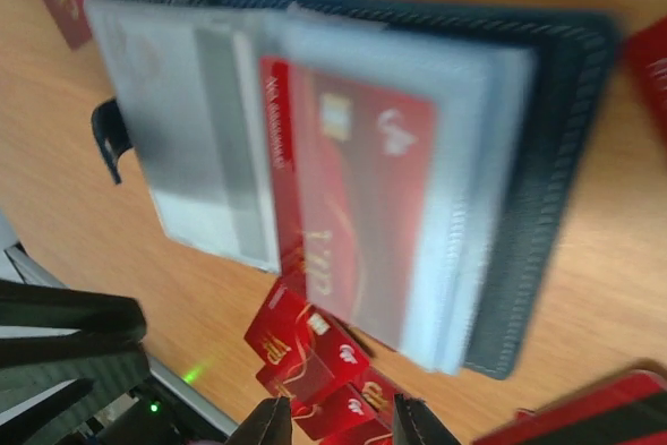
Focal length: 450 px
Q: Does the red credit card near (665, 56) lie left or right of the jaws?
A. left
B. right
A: B. right
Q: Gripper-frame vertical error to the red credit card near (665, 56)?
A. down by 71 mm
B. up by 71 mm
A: B. up by 71 mm
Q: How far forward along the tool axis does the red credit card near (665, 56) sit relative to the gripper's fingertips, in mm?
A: 13 mm
